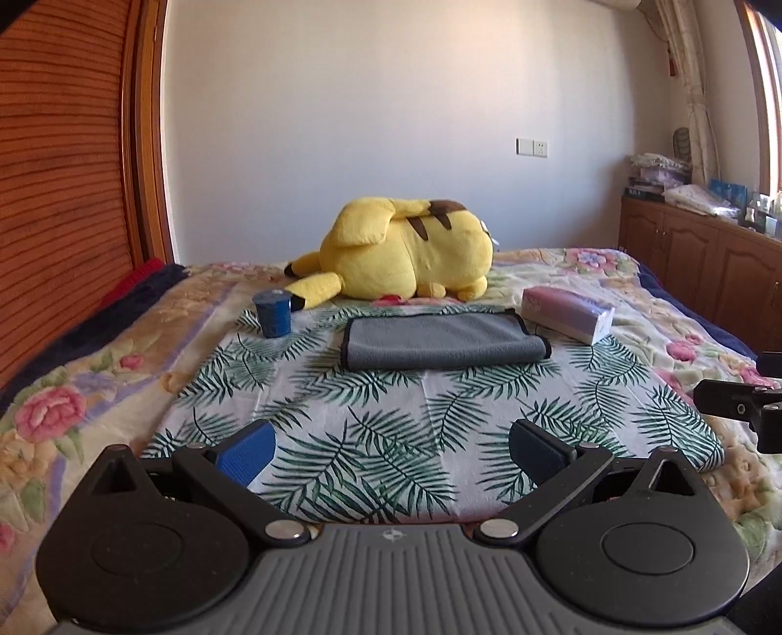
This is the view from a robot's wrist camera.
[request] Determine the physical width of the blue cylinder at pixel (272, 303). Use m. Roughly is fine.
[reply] Around 0.05 metres, I'd say.
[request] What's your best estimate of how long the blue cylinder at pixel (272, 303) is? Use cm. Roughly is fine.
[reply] Roughly 8 centimetres at its longest.
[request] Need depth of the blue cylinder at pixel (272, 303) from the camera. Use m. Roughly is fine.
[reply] The camera is 0.55 metres from the blue cylinder at pixel (272, 303).
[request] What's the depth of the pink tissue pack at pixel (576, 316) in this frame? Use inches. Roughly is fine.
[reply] 22 inches from the camera.
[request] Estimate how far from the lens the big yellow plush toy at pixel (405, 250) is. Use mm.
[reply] The depth is 762 millimetres.
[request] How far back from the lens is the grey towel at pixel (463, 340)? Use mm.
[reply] The depth is 537 millimetres.
